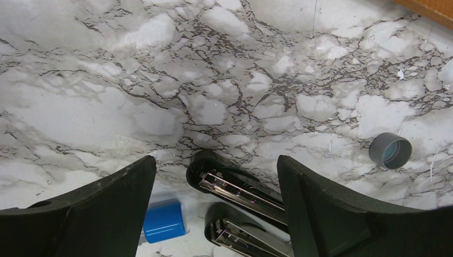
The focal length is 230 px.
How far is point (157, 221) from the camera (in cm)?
18.6
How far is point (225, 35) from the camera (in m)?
0.171
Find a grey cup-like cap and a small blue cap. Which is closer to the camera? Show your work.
Grey cup-like cap: at (390, 147), depth ≈ 22.5 cm
Small blue cap: at (164, 223), depth ≈ 18.5 cm
Comparison: 18.5 < 22.5
Closer: small blue cap
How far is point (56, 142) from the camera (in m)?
0.174
